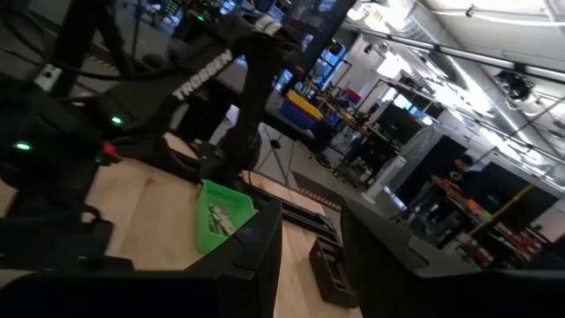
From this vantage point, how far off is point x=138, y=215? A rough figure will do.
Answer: 47 centimeters.
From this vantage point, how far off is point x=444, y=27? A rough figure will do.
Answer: 450 centimeters.
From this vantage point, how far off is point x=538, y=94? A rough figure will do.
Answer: 391 centimeters.
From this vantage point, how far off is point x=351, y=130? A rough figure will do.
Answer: 521 centimeters.
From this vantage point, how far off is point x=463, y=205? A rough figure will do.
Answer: 330 centimeters.
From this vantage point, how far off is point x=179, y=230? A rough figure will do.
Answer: 51 centimeters.
